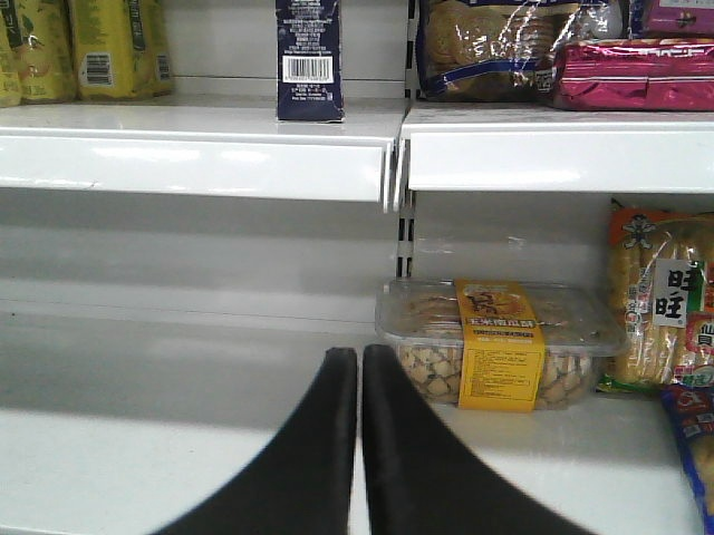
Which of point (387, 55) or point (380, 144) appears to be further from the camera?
point (387, 55)

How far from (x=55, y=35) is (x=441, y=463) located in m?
0.53

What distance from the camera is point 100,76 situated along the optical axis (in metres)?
0.51

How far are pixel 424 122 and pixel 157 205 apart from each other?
1.584 ft

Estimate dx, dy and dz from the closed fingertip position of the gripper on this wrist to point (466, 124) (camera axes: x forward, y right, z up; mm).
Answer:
(154, 54, 91)

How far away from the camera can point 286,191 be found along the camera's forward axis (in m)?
0.29

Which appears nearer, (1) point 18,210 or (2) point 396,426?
(2) point 396,426

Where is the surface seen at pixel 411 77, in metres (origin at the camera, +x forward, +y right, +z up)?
(0.604, 0.058, 0.186)

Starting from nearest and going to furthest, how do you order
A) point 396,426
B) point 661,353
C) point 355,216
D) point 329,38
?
point 396,426 < point 329,38 < point 661,353 < point 355,216

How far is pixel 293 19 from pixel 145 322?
53.1 centimetres

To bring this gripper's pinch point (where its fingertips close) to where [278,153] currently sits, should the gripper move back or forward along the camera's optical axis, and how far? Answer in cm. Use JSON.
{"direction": "forward", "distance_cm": 17.0}

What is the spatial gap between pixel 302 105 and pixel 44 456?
1.331 ft

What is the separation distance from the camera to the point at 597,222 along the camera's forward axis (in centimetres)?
62.9

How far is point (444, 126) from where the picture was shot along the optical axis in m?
0.27

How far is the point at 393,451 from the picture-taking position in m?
0.08

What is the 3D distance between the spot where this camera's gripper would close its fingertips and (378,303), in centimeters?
48.0

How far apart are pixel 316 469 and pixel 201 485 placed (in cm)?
45.0

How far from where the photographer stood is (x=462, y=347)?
52.1 centimetres

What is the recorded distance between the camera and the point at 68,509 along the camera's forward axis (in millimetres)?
446

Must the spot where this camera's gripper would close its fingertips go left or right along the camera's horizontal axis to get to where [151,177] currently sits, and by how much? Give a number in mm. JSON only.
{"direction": "left", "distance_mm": 111}

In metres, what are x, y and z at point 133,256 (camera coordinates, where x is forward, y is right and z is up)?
(0.716, -0.289, -0.011)

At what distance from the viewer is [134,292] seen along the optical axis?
2.399 ft

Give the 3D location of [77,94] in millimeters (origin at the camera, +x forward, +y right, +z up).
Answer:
(516, -259, 142)

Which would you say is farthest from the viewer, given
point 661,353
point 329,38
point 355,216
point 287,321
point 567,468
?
point 287,321

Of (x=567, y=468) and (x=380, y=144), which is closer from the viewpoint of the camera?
(x=380, y=144)

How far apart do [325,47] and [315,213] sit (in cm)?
34.4

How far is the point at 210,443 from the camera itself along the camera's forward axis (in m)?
0.52
